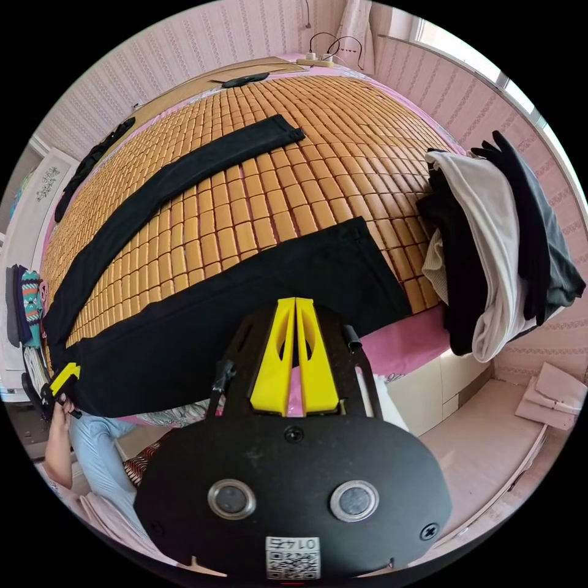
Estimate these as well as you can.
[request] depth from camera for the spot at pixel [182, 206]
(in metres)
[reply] Its depth is about 0.196 m.
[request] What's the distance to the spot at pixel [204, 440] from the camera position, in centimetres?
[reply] 4.0 cm or so.
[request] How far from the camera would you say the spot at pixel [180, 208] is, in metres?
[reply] 0.195 m or so.
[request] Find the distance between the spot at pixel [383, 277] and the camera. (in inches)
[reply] 6.8 in.
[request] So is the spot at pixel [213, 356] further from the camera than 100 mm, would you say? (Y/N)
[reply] Y
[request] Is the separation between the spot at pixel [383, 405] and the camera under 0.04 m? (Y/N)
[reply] N
